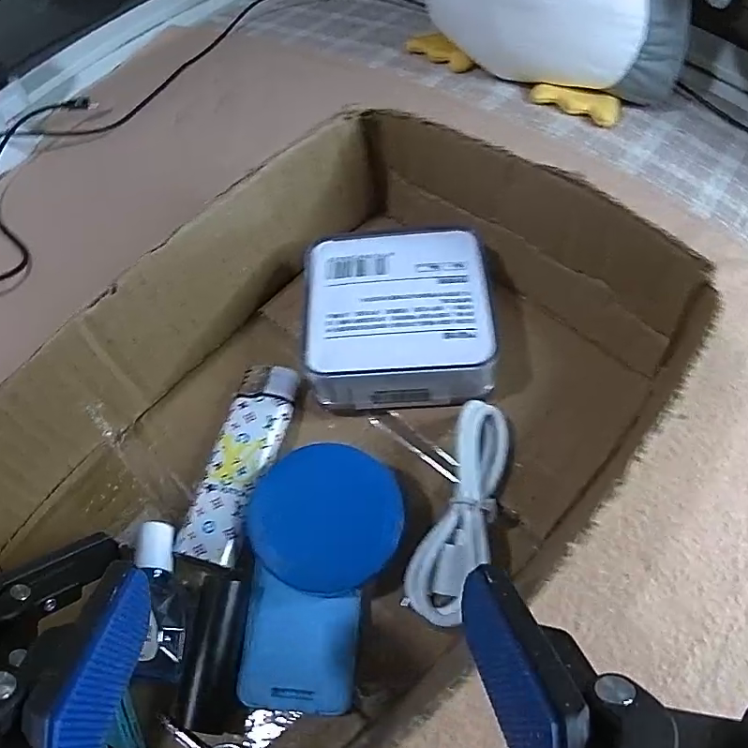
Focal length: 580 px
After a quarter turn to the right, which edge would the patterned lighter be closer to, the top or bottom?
top
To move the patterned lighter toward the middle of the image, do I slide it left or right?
right
